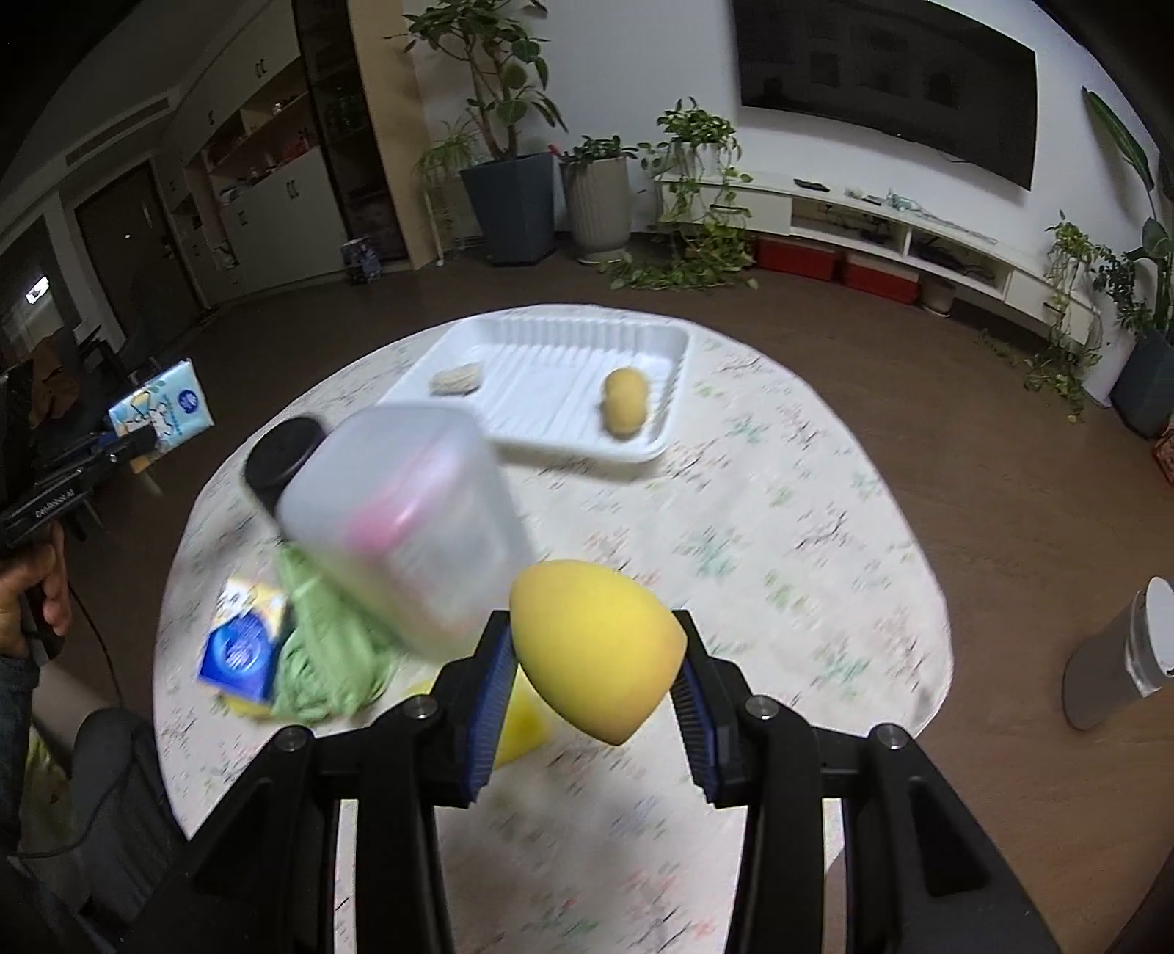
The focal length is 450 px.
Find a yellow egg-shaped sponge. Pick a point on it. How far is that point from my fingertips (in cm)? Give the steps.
Where the fingertips would meet: at (591, 633), depth: about 12.9 cm
Yellow egg-shaped sponge: at (595, 649), depth: about 9.3 cm
Ahead = object depth - fingertip depth = 9.3 - 12.9 = -3.6 cm
Right of the fingertips: about 0.0 cm
Down from the fingertips: about -0.7 cm
Total distance = sqrt(ahead^2 + right^2 + down^2) = sqrt((-3.6)^2 + 0.0^2 + (-0.7)^2) = 3.7 cm
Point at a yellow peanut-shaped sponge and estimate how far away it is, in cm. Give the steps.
Location: (625, 403)
Opposite edges: (601, 402), (649, 404)
Size in the image = sqrt((649 - 601)^2 + (404 - 402)^2) = 48 px
Physical size: about 3.9 cm
Distance from the camera = focal length * physical size / size in the image = 450 * 3.9 / 48 = 36.6 cm
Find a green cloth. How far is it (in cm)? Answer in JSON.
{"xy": [322, 654], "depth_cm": 20.1}
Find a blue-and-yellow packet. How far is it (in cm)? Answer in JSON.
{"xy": [241, 646], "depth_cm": 20.7}
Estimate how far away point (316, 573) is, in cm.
21.4
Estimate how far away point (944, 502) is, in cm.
82.9
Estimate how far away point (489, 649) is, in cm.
10.1
